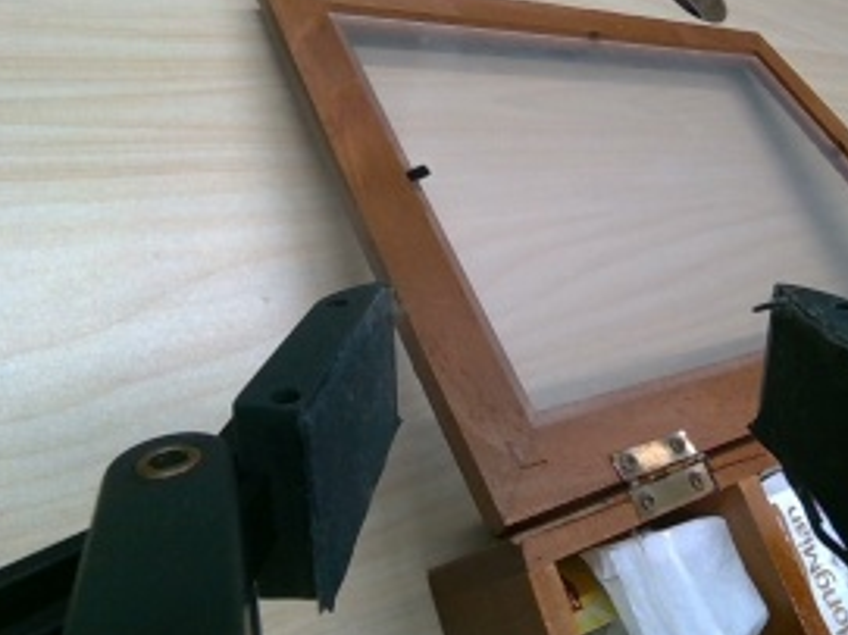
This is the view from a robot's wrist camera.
Q1. What's nearer the camera in this picture, the metal latch at (661, 467) or the box at (602, 170)?
A1. metal latch

Q2. How wide does the hand have to open to take the metal latch at (661, 467) in cm? Just the number.
A2. 1.5

Q3. The metal latch at (661, 467) is how far from the box at (602, 170) in cm? Just the number.
A3. 14.9

